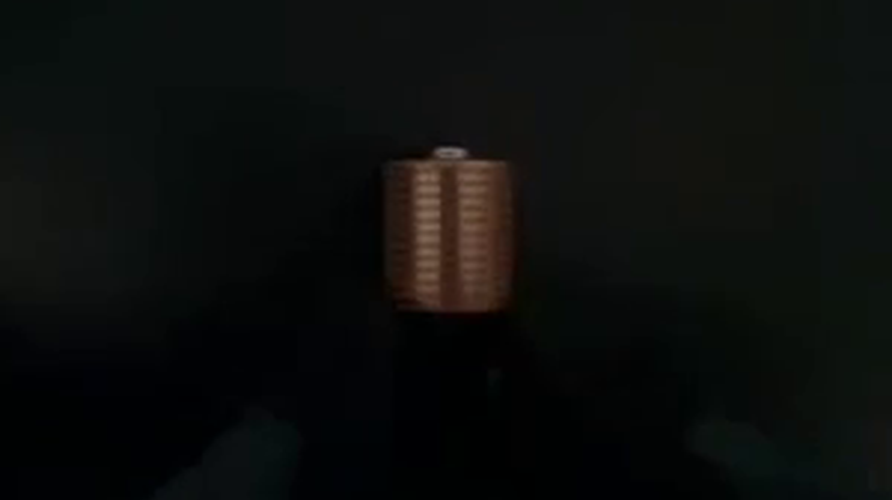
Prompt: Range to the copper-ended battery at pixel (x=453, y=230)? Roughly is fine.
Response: 0.10m

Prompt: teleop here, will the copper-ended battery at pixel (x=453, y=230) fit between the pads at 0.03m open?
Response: Yep

